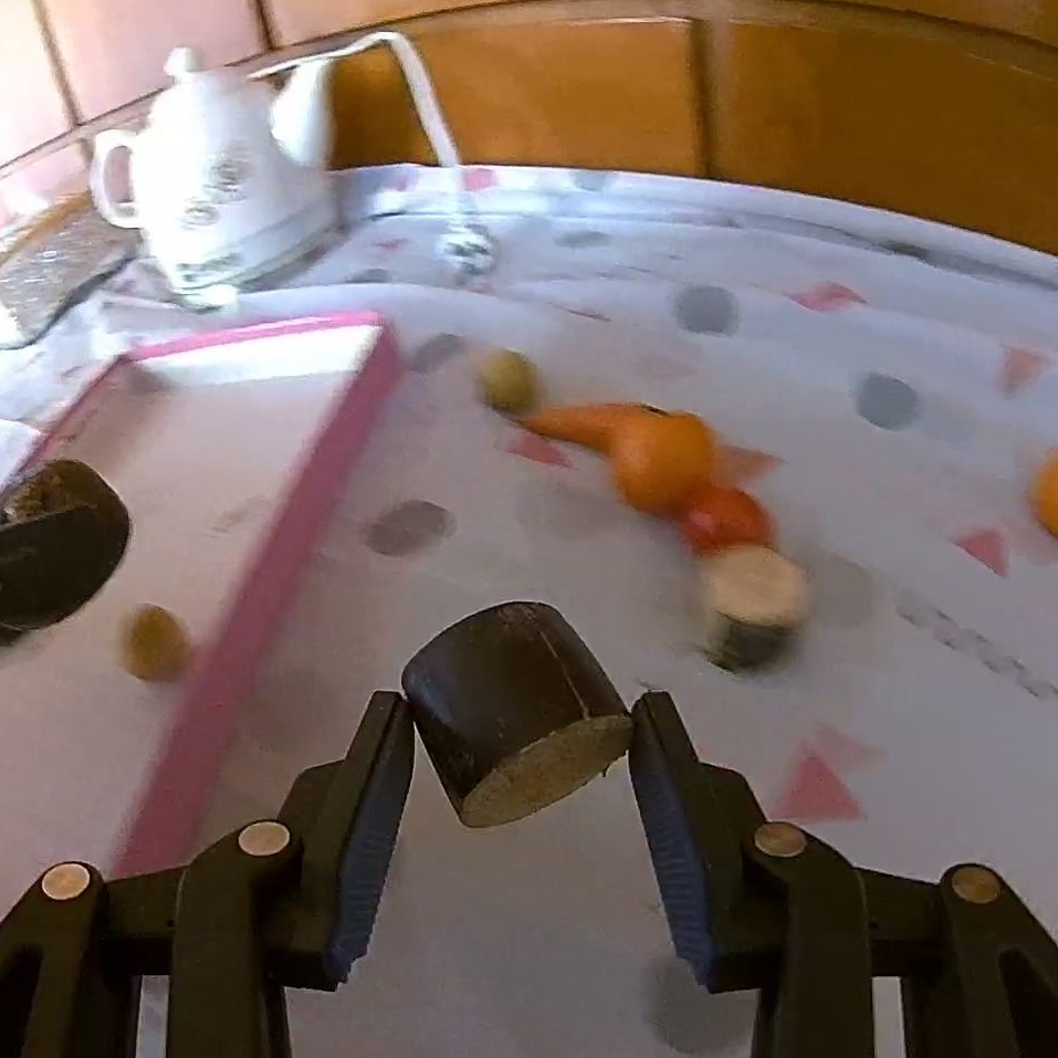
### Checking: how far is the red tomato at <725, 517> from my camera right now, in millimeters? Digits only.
211

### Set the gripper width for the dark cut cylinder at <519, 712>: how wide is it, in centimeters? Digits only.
3.2

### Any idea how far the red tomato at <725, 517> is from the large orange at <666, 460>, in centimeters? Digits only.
2.9

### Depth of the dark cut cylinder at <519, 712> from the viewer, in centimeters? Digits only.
10.2

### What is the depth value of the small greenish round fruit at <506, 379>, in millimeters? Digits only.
284

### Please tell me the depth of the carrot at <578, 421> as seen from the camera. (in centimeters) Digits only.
26.8

